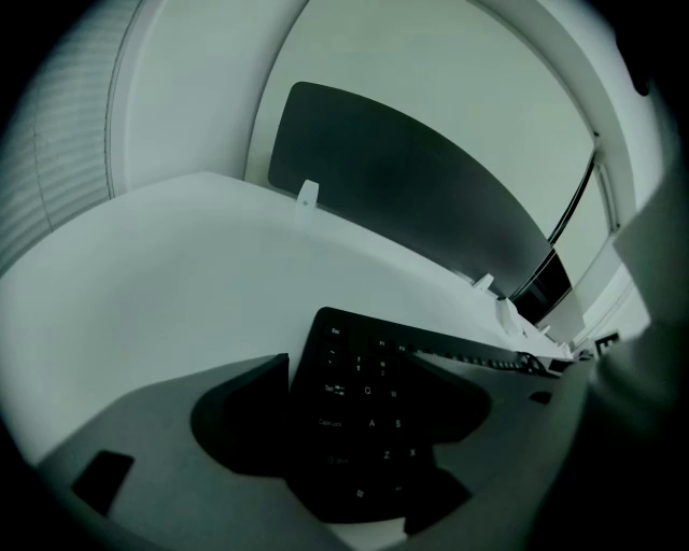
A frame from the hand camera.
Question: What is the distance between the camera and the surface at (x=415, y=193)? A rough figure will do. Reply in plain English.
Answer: In this image, the depth of the surface at (x=415, y=193) is roughly 308 millimeters.

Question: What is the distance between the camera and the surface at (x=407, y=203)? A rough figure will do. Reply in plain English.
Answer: In this image, the depth of the surface at (x=407, y=203) is roughly 322 millimeters.

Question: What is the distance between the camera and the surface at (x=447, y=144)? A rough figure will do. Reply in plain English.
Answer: In this image, the depth of the surface at (x=447, y=144) is roughly 246 millimeters.

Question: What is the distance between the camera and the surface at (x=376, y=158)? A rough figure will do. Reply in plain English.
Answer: In this image, the depth of the surface at (x=376, y=158) is roughly 281 millimeters.

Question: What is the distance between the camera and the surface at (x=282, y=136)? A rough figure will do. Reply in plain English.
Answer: In this image, the depth of the surface at (x=282, y=136) is roughly 266 millimeters.

